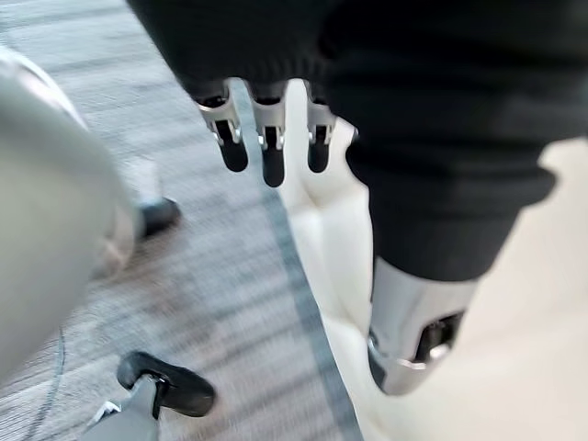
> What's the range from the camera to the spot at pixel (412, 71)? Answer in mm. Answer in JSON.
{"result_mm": 49}
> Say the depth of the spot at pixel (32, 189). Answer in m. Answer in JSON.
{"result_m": 0.146}
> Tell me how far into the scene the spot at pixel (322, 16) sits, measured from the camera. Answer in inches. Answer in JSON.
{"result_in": 2.0}
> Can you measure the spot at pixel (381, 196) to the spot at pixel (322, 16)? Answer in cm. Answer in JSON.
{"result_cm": 3.7}
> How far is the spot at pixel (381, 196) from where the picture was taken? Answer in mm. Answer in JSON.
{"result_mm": 62}
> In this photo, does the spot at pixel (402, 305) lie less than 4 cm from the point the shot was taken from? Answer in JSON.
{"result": false}
